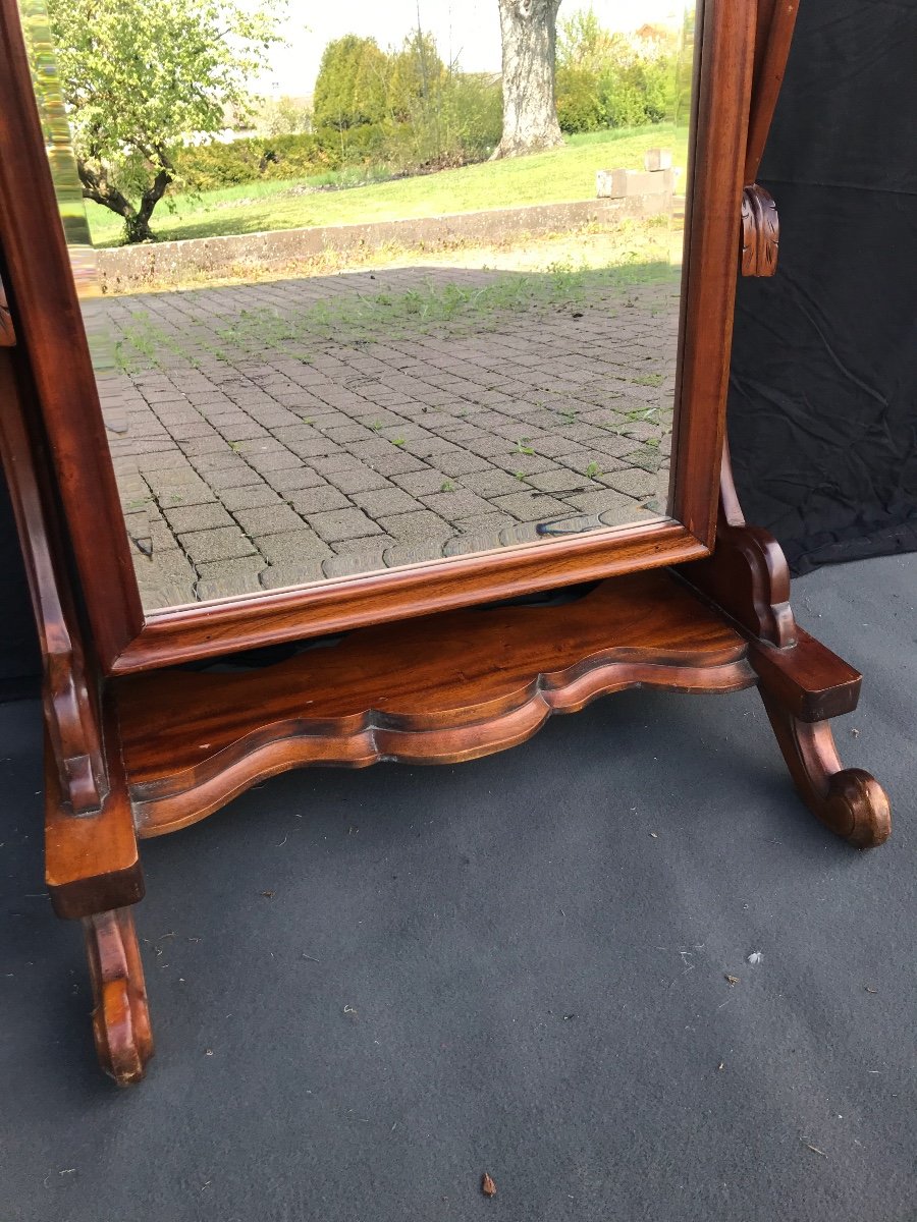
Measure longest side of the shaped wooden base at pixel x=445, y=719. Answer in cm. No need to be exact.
Roughly 73 cm
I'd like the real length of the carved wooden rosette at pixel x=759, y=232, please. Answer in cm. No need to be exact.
Roughly 8 cm
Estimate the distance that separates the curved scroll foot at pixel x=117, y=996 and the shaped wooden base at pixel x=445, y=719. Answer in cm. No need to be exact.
Roughly 38 cm
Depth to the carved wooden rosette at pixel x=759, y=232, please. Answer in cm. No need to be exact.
Roughly 135 cm
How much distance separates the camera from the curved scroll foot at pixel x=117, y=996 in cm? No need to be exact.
Roughly 123 cm
